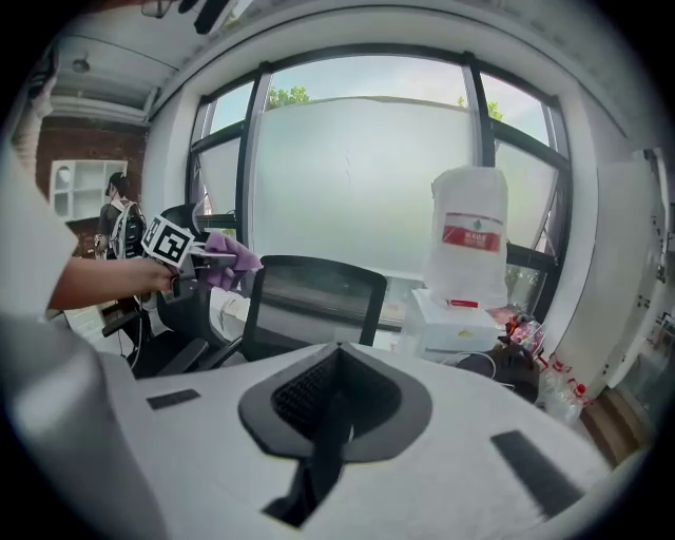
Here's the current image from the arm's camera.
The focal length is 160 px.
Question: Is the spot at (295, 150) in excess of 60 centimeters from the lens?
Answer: Yep

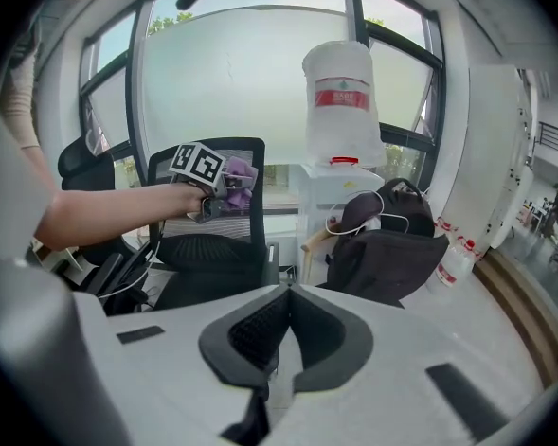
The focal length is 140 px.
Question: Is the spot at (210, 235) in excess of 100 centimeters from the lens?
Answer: Nope

